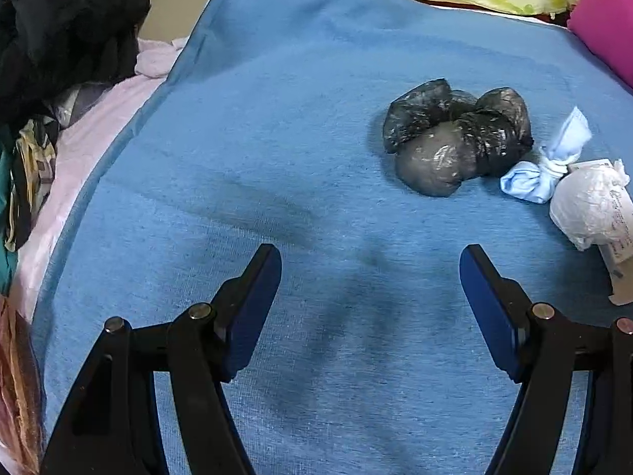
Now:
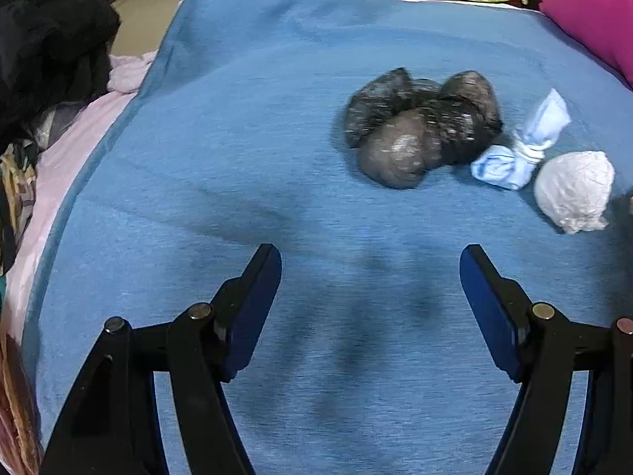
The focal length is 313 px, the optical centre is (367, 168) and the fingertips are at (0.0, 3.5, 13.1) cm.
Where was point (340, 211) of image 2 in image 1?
[373, 214]
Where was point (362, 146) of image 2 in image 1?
[401, 152]
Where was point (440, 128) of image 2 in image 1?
[477, 141]
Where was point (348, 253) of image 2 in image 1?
[379, 256]
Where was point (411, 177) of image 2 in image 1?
[447, 187]
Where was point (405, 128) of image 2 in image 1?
[444, 139]
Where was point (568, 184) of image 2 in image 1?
[589, 202]
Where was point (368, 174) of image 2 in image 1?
[404, 180]
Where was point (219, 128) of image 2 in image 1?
[251, 121]
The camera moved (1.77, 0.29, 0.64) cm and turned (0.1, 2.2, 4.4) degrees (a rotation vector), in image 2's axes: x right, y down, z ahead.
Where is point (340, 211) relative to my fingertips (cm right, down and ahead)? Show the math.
Match in image 1: (373, 214)
Lens distortion: small
With the camera's turn undone = (373, 214) rotated by (-0.1, -2.2, -4.4) degrees = (365, 214)
Shift in x = 365 − 340 = 25 px
Pixels from centre = 365 − 367 = -2 px
Depth = (focal length × move right − pixels from centre × move ahead) ÷ shift = (313 × 1.77 − (-2) × 0.64) ÷ 25 = (554.01 − (-1.28)) ÷ 25 = 555.29 ÷ 25 = 22.2 cm
Right of the camera = (x − centre x) × depth ÷ focal length = (340 − 367) × 22.2 ÷ 313 = -1.9 cm
Down from the camera = (y − centre y) × depth ÷ focal length = (211 − 168) × 22.2 ÷ 313 = 3.0 cm
From the fingertips = (right, down, depth) − fingertips = (-1.9, 3.0, 22.2) − (0.0, 3.5, 13.1) = (-1.9, -0.5, 9.1) cm
Between the fingers? no
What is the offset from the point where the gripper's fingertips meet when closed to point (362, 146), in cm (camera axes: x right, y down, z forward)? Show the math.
Match in image 1: (401, 152)
Lens distortion: small
With the camera's turn undone = (401, 152) rotated by (-0.1, -2.2, -4.4) degrees = (388, 151)
Shift in x = 388 − 362 = 26 px
Pixels from centre = 388 − 367 = 21 px
Depth = (focal length × move right − pixels from centre × move ahead) ÷ shift = (313 × 1.77 − 21 × 0.64) ÷ 26 = (554.01 − 13.44) ÷ 26 = 540.57 ÷ 26 = 20.8 cm
Right of the camera = (x − centre x) × depth ÷ focal length = (362 − 367) × 20.8 ÷ 313 = -0.3 cm
Down from the camera = (y − centre y) × depth ÷ focal length = (146 − 168) × 20.8 ÷ 313 = -1.5 cm
From the fingertips = (right, down, depth) − fingertips = (-0.3, -1.5, 20.8) − (0.0, 3.5, 13.1) = (-0.3, -5.0, 7.7) cm
Between the fingers? no
